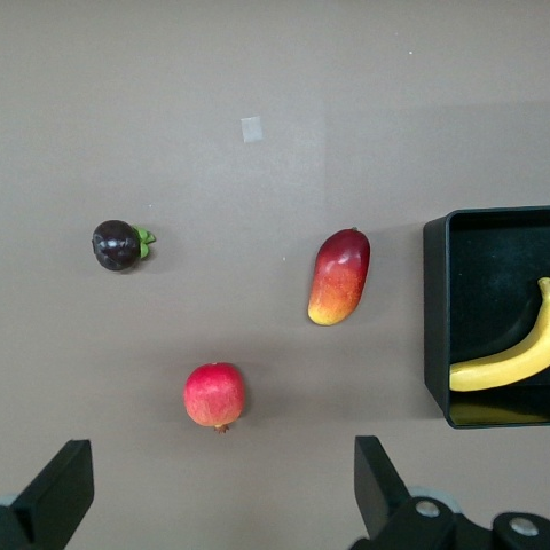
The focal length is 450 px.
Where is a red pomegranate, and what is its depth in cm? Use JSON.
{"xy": [214, 395], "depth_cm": 53.1}
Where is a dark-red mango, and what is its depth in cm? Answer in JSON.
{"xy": [339, 277], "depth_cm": 52.1}
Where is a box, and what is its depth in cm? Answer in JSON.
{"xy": [435, 321], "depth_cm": 52.6}
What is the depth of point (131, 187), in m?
0.568
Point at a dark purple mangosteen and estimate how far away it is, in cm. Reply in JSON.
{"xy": [117, 244], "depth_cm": 52.1}
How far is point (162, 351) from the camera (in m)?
0.593
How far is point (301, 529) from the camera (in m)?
0.616
